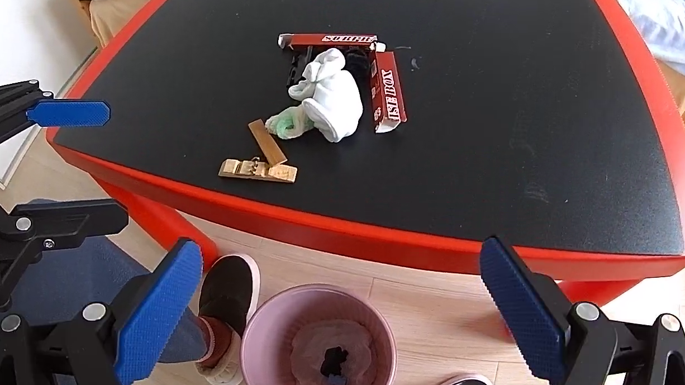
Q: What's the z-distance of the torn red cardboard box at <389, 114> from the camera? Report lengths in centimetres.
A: Looks like 24.6 cm.
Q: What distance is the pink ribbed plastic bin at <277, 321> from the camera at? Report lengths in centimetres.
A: Approximately 47.5 cm.
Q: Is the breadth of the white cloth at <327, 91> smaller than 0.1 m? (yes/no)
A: yes
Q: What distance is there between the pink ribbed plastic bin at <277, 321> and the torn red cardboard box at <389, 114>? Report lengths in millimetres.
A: 393 mm
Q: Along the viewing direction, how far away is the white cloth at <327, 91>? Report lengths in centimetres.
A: Maybe 24.2 cm.
